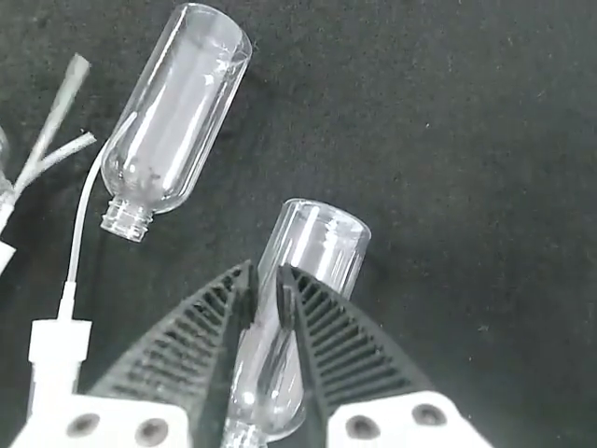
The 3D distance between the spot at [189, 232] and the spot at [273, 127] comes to 69mm.
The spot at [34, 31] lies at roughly 234mm from the camera.
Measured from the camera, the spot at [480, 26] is 239mm away.
